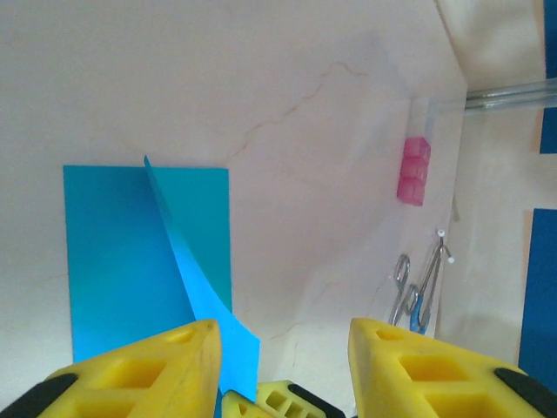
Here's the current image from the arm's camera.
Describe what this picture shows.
A gripper with yellow fingers is over a pale, marble-like surface with a partly folded blue sheet, a pink item and some metal tools on it.
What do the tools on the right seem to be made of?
They seem to be mostly shiny metal.
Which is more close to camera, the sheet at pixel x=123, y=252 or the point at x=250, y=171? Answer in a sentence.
Checking the sheet at pixel x=123, y=252 against the point at x=250, y=171, the one with less depth is the sheet at pixel x=123, y=252.
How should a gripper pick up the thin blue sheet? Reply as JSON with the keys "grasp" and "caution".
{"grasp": "Pinch the raised, folded-over part lightly between the fingers", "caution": "Lift slowly so it does not crease or tear"}
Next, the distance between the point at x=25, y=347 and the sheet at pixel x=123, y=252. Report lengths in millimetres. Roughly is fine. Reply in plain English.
Straight-line distance, the point at x=25, y=347 to the sheet at pixel x=123, y=252: 55 mm.
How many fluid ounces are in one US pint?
One US pint is 16 US fluid ounces.
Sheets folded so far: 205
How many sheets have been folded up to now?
205 sheets
